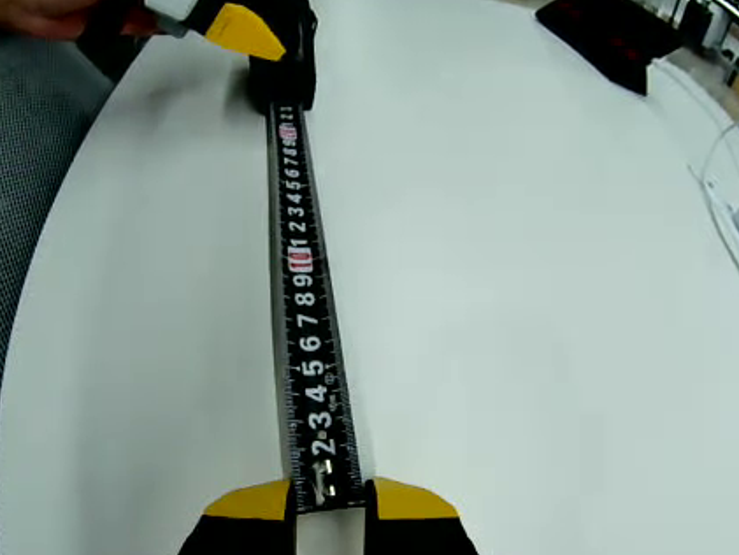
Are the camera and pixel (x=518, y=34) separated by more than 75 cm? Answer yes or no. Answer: No.
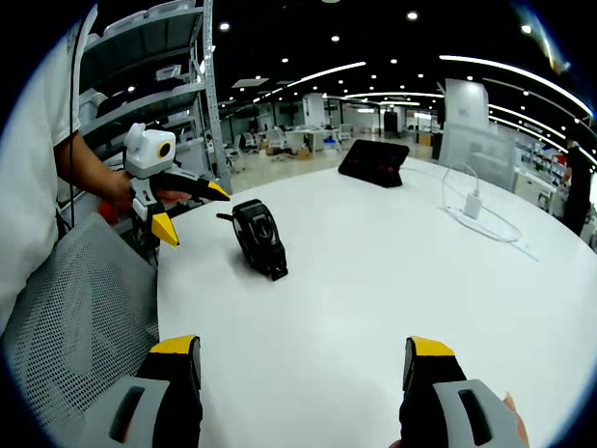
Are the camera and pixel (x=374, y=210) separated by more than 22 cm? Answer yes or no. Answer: Yes.
